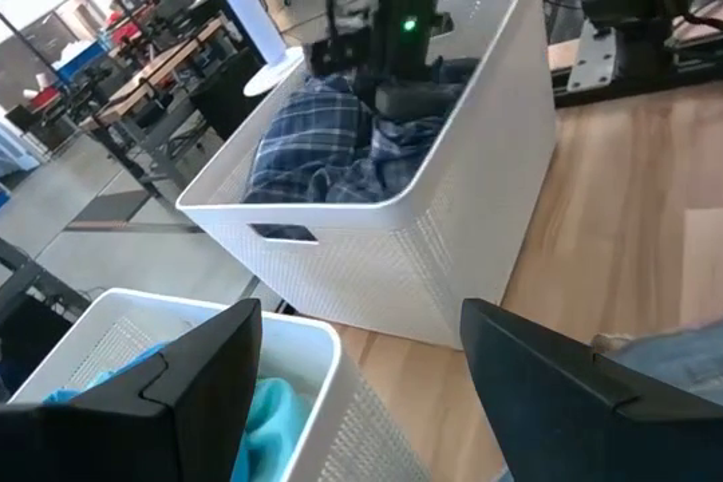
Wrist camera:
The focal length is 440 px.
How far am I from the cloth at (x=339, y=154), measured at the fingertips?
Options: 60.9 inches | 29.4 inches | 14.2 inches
14.2 inches
